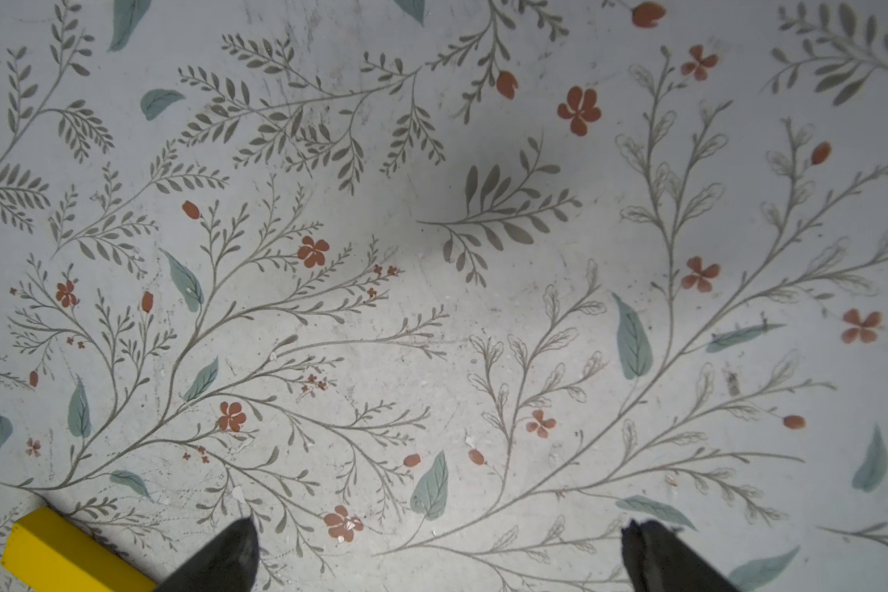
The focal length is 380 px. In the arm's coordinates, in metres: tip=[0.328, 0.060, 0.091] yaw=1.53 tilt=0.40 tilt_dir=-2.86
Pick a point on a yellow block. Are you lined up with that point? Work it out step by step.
Yellow block: pixel (74, 572)
Spot straight below the gripper: (477, 426)
Offset right in the picture ~ -0.207 m
Offset up in the picture ~ -0.082 m
Picture right, in the arm's axes = (cos(yaw), sin(yaw)) = (cos(1.53), sin(1.53)) = (0.041, 0.999)
Picture up, in the arm's axes = (-sin(yaw), cos(yaw)) = (-0.999, 0.041)
Move = offset right * picture right + offset up * picture up = -0.207 * (0.041, 0.999) + (-0.082) * (-0.999, 0.041) = (0.073, -0.210) m
Target = tip + move = (0.328, 0.060) + (0.073, -0.210) = (0.401, -0.150) m
Length of the move = sqrt(0.073**2 + (-0.210)**2) = 0.222 m
Lined up (within 0.02 m)? 0.222 >= 0.02, so no
